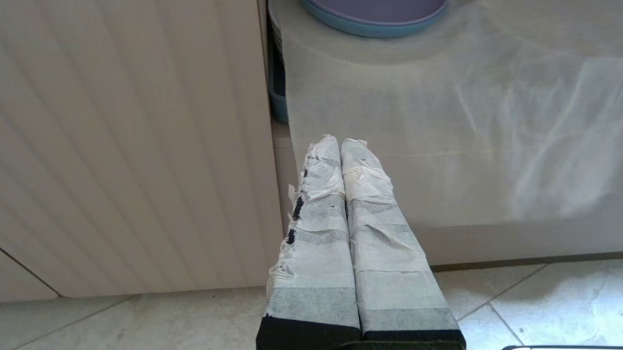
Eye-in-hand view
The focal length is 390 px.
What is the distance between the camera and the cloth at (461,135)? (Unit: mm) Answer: 450mm
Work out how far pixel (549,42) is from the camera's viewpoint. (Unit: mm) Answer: 461mm
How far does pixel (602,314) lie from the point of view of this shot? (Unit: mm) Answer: 721mm
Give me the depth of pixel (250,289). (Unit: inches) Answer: 30in
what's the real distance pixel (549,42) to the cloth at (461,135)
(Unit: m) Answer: 0.16m
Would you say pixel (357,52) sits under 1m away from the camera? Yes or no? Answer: Yes
